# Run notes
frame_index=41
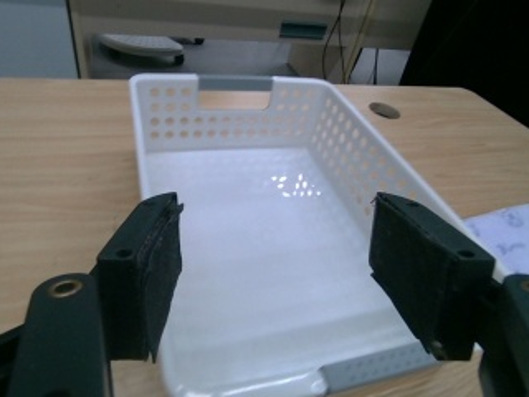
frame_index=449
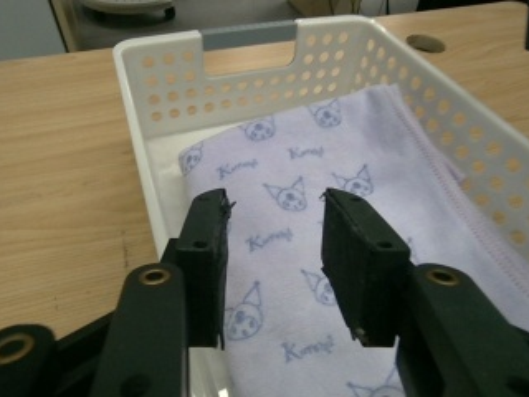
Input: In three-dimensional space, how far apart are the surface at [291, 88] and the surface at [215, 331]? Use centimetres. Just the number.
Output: 27.7
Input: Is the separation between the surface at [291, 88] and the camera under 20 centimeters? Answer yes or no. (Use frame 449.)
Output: no
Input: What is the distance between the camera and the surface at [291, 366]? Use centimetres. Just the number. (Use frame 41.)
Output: 23.9
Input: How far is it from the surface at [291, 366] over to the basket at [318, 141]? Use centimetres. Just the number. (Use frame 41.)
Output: 24.9
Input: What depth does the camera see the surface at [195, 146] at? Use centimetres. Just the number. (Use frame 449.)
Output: 24.9
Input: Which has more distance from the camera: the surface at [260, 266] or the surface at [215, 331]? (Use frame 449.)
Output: surface at [260, 266]
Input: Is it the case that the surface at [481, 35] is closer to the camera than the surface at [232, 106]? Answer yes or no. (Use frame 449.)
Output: no
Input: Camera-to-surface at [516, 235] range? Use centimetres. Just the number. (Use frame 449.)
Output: 22.2
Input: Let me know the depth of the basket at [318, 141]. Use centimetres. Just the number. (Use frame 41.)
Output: 41.0
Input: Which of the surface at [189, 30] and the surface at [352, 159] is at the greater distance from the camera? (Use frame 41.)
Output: surface at [189, 30]
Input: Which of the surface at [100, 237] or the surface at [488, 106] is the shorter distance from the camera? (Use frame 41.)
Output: surface at [100, 237]
